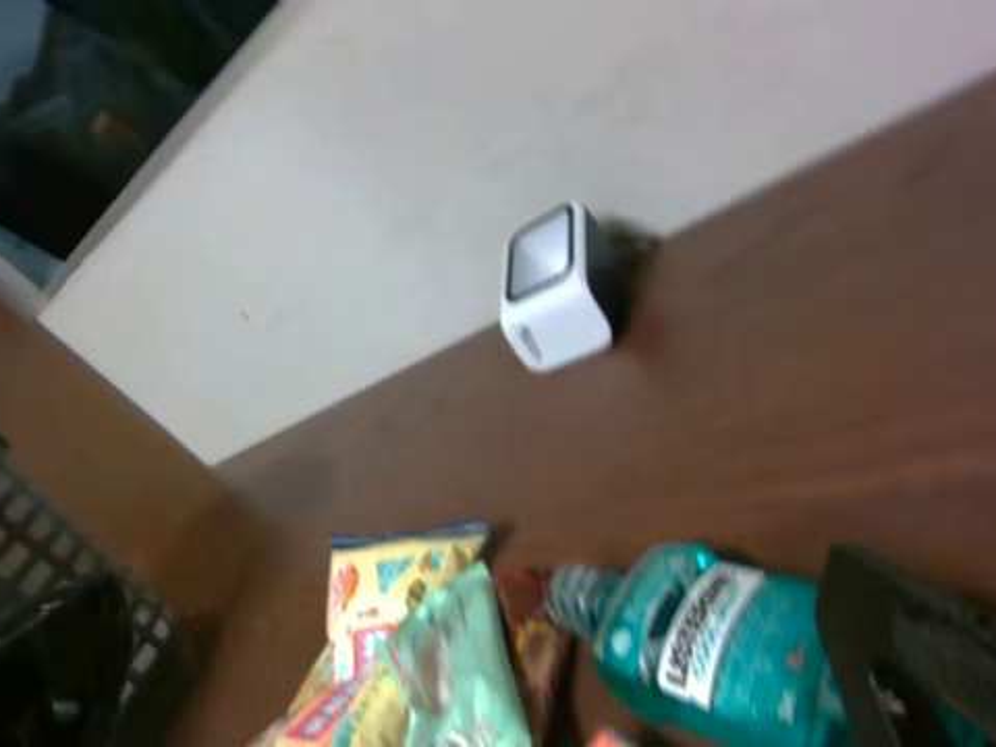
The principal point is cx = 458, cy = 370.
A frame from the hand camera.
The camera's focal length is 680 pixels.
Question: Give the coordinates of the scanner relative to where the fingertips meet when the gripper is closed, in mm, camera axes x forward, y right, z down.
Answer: (420, 77, -97)

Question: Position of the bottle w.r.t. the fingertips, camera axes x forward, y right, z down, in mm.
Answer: (159, 92, 66)

